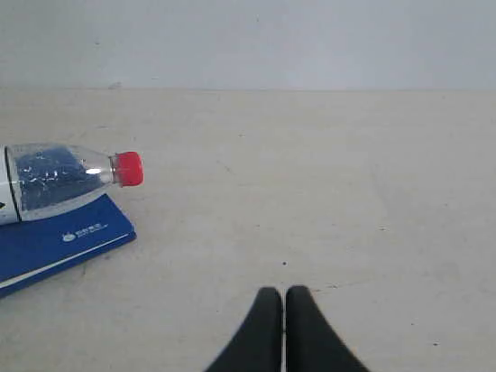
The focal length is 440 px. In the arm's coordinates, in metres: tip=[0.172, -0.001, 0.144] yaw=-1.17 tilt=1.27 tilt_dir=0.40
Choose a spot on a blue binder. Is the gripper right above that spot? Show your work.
Blue binder: at (63, 242)
Going straight down, the gripper lands: below the picture
Error right in the picture ≈ -0.182 m
Error up in the picture ≈ 0.196 m
Picture right, in the arm's axes = (cos(yaw), sin(yaw)) = (cos(-1.17), sin(-1.17)) = (0.390, -0.921)
Picture up, in the arm's axes = (-sin(yaw), cos(yaw)) = (0.921, 0.390)
Move = error right × picture right + error up × picture up = -0.182 × (0.390, -0.921) + 0.196 × (0.921, 0.390) = (0.110, 0.244) m
Goal = tip + move = (0.172, -0.001) + (0.110, 0.244) = (0.282, 0.243) m
Length of the move = √(0.110² + 0.244²) = 0.268 m
Lined up (within 0.02 m)? 0.268 ≥ 0.02, so no
